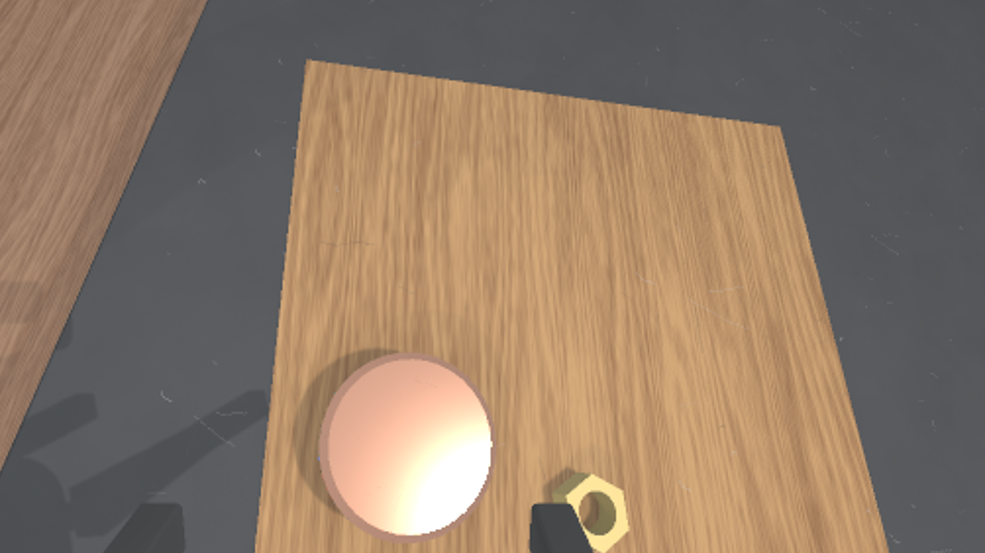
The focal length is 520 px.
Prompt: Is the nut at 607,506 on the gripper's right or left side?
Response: right

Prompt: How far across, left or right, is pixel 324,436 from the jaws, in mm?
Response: left by 29

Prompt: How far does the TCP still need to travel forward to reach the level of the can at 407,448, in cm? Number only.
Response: 12.6

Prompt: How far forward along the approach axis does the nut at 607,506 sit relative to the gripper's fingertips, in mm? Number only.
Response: 150

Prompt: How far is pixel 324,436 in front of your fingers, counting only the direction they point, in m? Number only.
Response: 0.125

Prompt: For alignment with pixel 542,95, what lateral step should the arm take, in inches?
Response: right by 4.1

